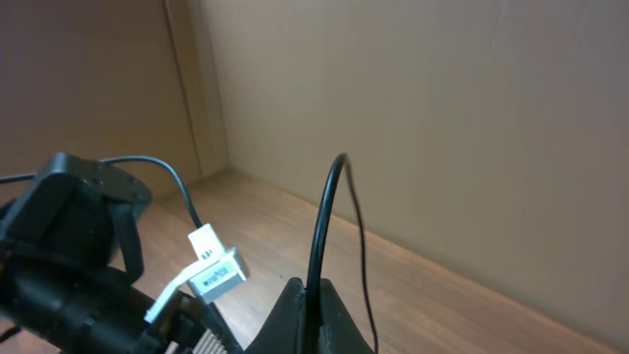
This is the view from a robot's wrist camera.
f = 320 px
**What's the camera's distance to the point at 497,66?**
48.5 cm

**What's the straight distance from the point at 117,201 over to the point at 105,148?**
69.6 cm

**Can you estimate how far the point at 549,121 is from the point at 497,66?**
11.2 cm

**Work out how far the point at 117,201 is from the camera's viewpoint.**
21.9 cm

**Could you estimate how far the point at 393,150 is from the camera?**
66.4 cm

